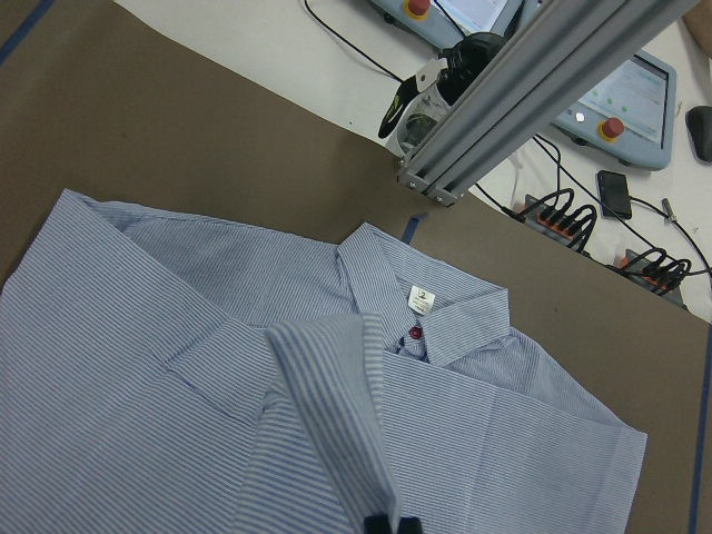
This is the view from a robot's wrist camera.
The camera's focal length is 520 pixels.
(1) what depth is the point at (16,42) at
Say it as you would aloud.
Solution: Four hundred fifty-two millimetres
(2) Which one is farther, camera-wise: the point at (138,139) or the point at (307,413)?
Solution: The point at (138,139)
(3) What is the depth value of the point at (193,245)? Say it as you would aloud.
Solution: Four hundred fifty millimetres
(4) The point at (48,31) is how far from the camera? Say it as you would aloud.
Solution: Four hundred sixty-four millimetres
(5) camera to the point at (137,366) distance pls
Say it as you would aloud.
Solution: Four hundred seven millimetres
(6) Work out how far the point at (137,366) is from the point at (193,245). Say it as you would aloud.
Solution: One hundred eleven millimetres
